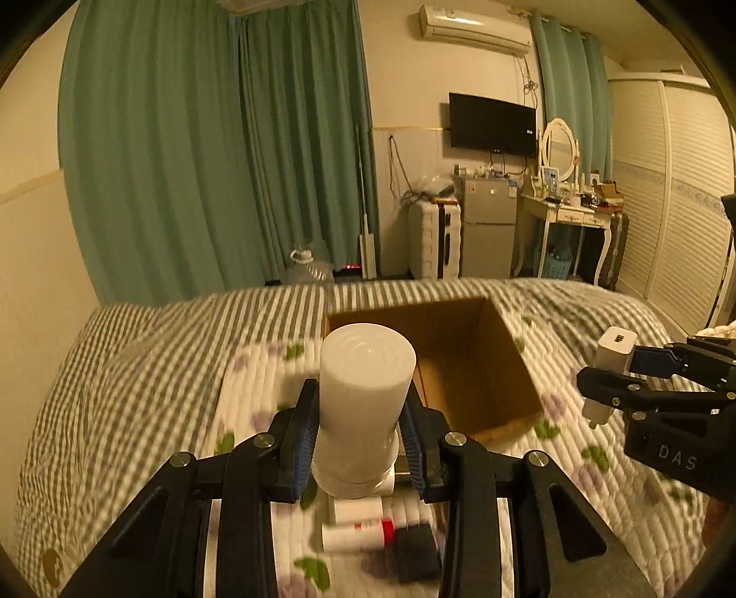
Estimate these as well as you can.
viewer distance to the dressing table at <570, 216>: 1.47 m.
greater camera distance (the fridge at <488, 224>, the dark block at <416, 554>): The fridge.
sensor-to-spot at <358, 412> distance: 0.09 m.
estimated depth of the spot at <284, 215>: 2.08 m.
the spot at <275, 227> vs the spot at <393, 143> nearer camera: The spot at <393, 143>.
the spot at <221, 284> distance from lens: 1.44 m.
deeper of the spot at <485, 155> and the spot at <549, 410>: The spot at <485, 155>.
